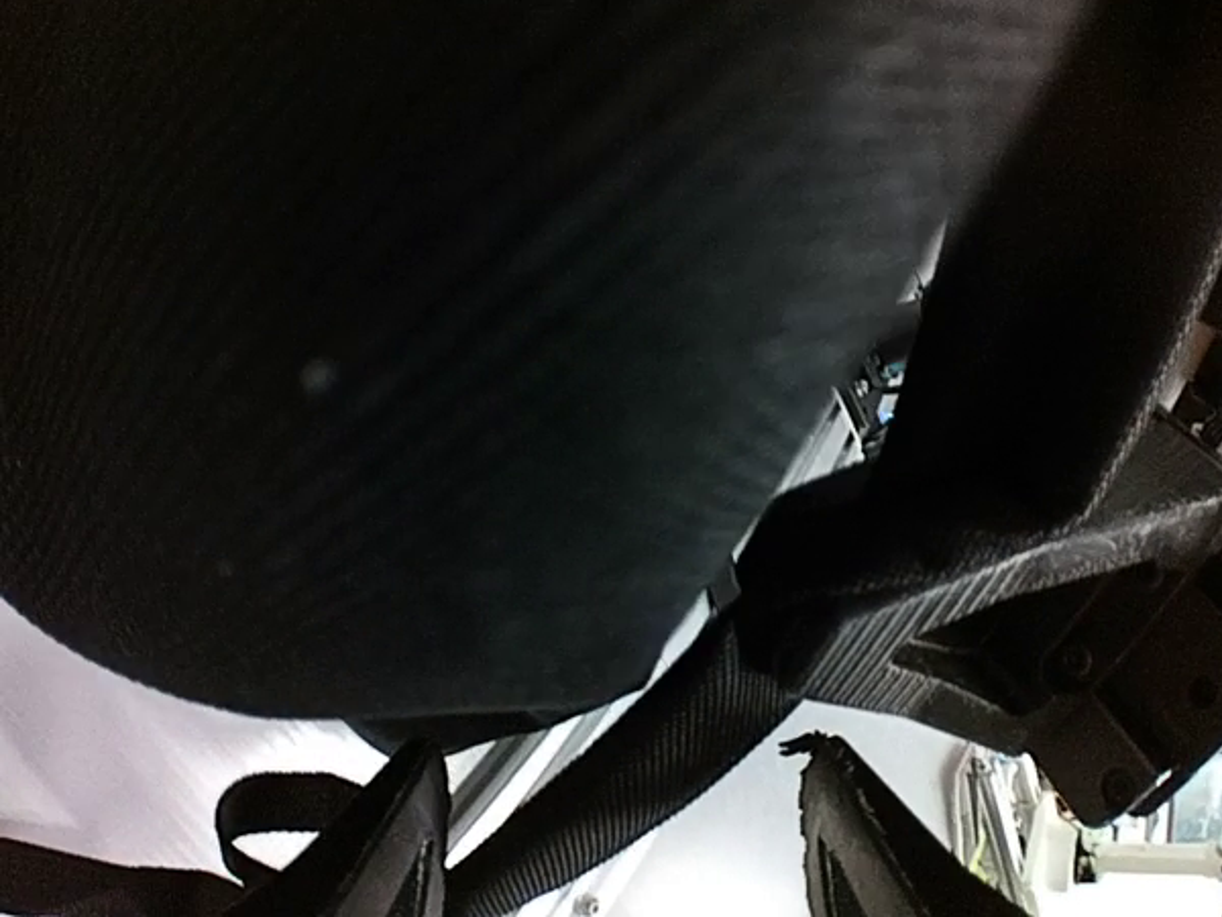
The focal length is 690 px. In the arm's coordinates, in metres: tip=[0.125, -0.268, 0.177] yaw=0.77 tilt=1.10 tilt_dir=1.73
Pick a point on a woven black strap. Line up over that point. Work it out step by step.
Woven black strap: pixel (652, 742)
Spot straight below the gripper: (636, 766)
Error right in the image ≈ -0.006 m, ignoring height (the point only appears right of the landing spot because of the viewpoint)
Error up in the image ≈ 0.005 m
Image right, in the arm's axes = (cos(yaw), sin(yaw)) = (cos(0.77), sin(0.77)) = (0.718, 0.696)
Image up, in the arm's axes = (-sin(yaw), cos(yaw)) = (-0.696, 0.718)
Move = error right × image right + error up × image up = -0.006 × (0.718, 0.696) + 0.005 × (-0.696, 0.718) = (-0.008, -0.001) m
Goal = tip + move = (0.125, -0.268) + (-0.008, -0.001) = (0.117, -0.269) m
Distance to move = √((-0.008)² + (-0.001)²) = 0.008 m
Lined up already (within 0.02 m)? 0.008 < 0.02, so yes
